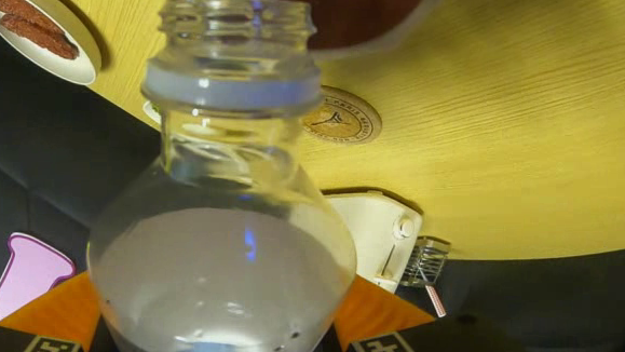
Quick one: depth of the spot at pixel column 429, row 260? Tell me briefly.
0.61 metres from the camera.
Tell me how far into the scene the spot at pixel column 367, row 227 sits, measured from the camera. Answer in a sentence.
I'd say 0.44 metres.
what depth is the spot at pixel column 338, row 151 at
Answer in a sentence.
I'd estimate 0.43 metres.
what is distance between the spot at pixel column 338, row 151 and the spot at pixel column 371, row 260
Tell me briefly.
~0.16 metres
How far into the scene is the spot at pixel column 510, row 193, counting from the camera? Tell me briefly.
Looks like 0.39 metres.
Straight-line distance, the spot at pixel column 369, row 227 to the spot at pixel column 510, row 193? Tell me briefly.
Just about 0.19 metres.
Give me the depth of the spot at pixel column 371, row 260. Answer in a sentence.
It's 0.43 metres away.
